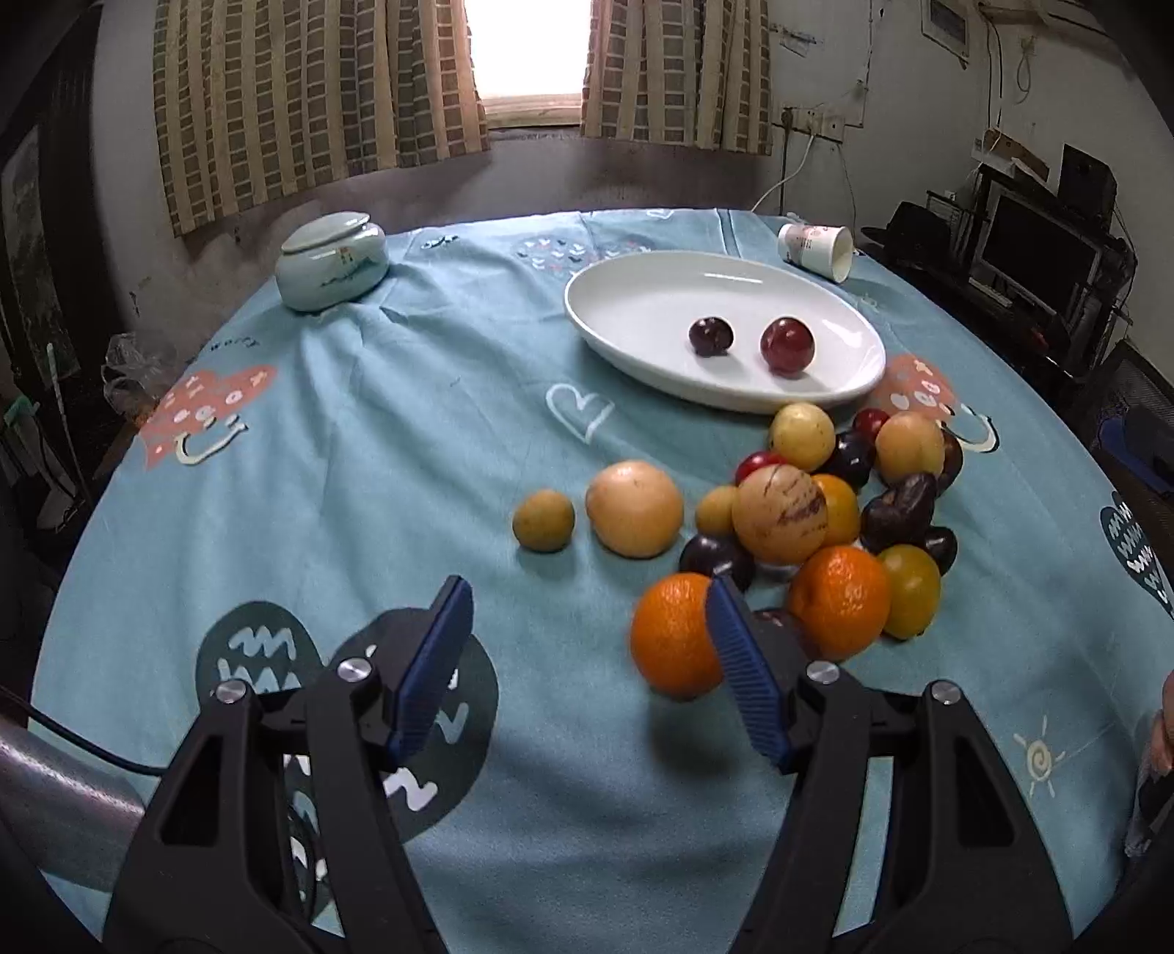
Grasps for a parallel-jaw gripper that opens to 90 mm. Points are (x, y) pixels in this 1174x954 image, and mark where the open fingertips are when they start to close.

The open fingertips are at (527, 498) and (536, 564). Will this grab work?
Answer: Yes

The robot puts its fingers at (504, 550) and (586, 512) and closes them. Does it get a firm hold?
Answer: No

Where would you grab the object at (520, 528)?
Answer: [[540, 578], [544, 484]]

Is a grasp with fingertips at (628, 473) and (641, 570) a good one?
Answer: Yes

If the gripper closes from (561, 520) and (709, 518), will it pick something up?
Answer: No

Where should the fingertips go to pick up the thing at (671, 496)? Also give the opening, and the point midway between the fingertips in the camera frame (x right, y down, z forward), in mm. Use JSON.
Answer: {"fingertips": [[585, 567], [680, 480]], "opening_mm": 69, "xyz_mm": [23, 25, 205]}

